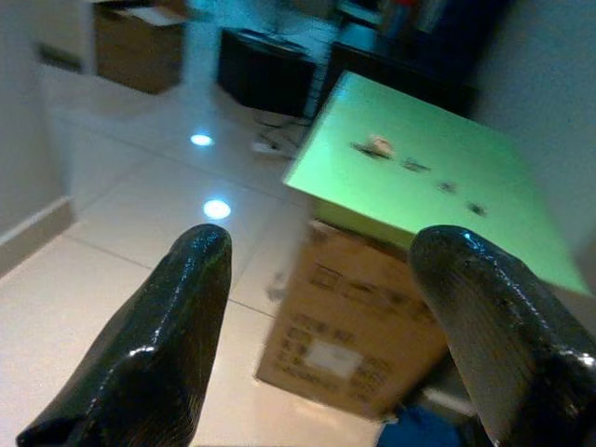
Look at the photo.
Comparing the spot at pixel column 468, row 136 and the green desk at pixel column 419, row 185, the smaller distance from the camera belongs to the green desk at pixel column 419, row 185.
